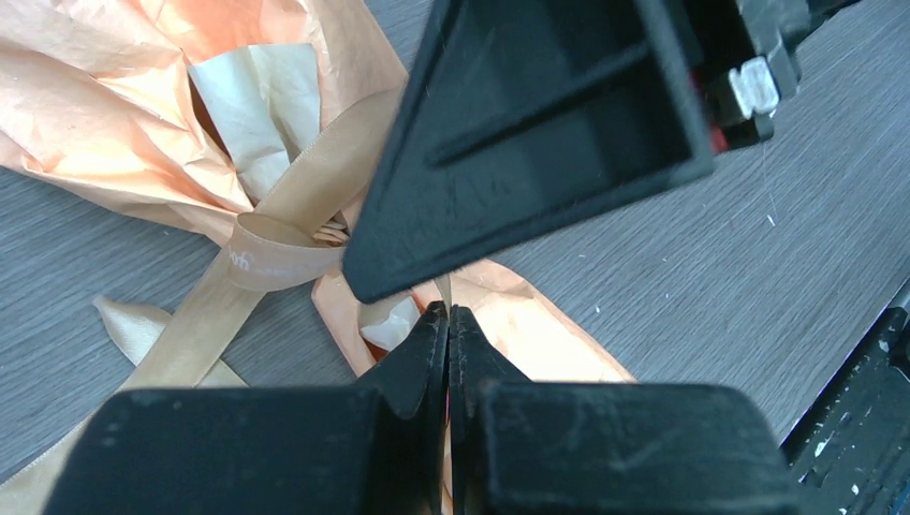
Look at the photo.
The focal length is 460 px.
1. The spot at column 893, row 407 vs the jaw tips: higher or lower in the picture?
Lower.
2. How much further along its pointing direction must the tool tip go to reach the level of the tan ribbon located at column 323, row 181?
About 2.1 inches.
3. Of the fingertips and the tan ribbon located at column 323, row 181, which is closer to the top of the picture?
The tan ribbon located at column 323, row 181.
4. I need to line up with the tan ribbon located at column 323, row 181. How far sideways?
1.8 inches to the left.
